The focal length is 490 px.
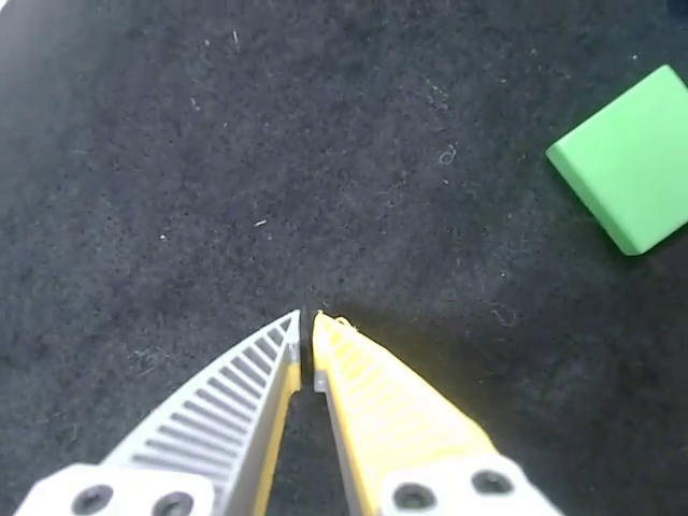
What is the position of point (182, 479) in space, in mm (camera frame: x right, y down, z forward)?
(-22, 34, 72)

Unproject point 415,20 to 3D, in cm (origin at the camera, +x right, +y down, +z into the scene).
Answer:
(2.2, -6.2, 13.3)

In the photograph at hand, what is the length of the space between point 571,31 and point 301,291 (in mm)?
101

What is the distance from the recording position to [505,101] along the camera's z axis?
0.432 feet

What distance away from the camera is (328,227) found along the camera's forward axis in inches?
5.24

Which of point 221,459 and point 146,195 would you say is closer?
point 221,459

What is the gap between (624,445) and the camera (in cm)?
13.1

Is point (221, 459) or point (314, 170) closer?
point (221, 459)

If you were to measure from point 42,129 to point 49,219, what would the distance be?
0.03 m

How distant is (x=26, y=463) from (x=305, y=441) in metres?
0.08

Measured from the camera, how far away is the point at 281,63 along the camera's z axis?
0.13 meters

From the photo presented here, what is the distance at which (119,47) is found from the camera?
0.14 meters

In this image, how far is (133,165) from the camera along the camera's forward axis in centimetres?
13.5

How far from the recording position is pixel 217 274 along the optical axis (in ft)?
0.44

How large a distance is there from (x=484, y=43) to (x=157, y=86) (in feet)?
0.29

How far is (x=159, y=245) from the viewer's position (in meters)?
0.14

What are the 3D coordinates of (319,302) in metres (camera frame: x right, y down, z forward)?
(-0.003, 0.014, 0.133)

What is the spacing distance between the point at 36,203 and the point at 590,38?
0.517 ft

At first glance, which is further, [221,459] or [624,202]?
[624,202]

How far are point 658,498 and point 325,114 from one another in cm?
13.7

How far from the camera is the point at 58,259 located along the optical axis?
5.35 inches
